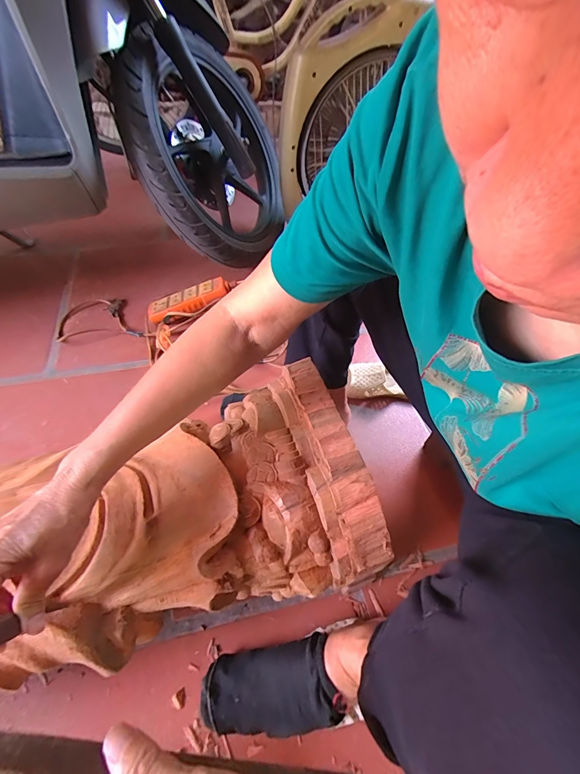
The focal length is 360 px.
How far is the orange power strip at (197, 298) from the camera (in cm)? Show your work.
Edges: (148, 317), (237, 282)
Physical span: about 22.6 cm
Span in pixels = sqrt((237 - 148)^2 + (317 - 282)^2) = 96 px
Depth = focal length * physical span / span in pixels = 360 * 22.6 / 96 = 84.8 cm
